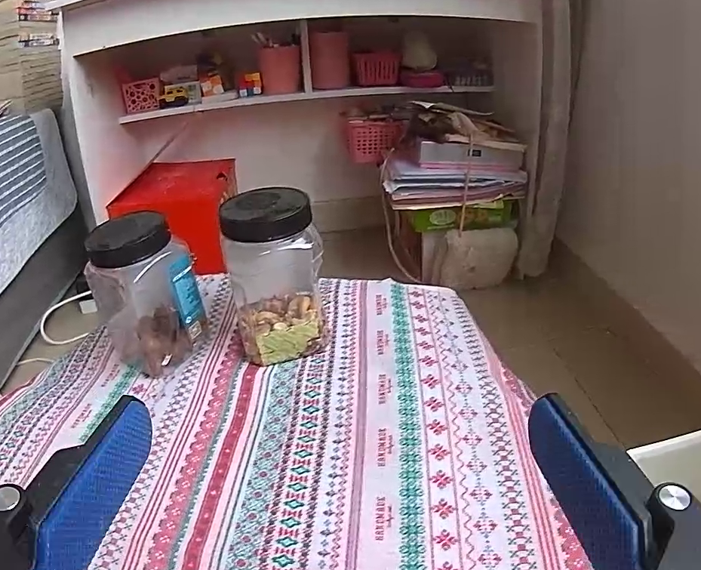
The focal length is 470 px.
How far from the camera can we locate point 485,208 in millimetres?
1001

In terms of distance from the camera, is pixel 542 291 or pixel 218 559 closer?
pixel 218 559

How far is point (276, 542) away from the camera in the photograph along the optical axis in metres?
0.31

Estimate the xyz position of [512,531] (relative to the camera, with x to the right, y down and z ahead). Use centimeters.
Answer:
(12.4, 18.9, 30.4)

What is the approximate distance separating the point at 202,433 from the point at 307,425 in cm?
10.1

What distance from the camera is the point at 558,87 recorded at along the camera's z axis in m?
0.85

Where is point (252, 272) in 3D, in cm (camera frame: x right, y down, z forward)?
(-9.4, -1.2, 44.0)

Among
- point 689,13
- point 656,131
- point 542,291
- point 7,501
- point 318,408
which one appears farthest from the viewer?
point 542,291

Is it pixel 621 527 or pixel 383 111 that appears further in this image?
pixel 383 111

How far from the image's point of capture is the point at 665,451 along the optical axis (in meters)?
0.34

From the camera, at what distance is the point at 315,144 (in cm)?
129.7

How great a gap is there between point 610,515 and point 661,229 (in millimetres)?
879

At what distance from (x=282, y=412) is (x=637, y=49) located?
901 millimetres

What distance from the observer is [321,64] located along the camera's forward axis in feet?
3.46

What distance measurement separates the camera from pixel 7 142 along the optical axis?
31.02 inches

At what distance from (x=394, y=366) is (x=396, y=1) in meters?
0.69

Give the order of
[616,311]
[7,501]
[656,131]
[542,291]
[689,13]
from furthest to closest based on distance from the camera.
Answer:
[542,291] > [616,311] > [656,131] > [689,13] > [7,501]

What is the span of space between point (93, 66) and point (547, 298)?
1.18m

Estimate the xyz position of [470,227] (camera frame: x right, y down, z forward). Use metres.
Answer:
(0.271, -0.128, 1.018)

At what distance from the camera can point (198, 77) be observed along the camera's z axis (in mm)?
1035

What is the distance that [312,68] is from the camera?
1.05m

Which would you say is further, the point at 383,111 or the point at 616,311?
the point at 383,111

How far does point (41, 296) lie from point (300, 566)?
3.277 feet
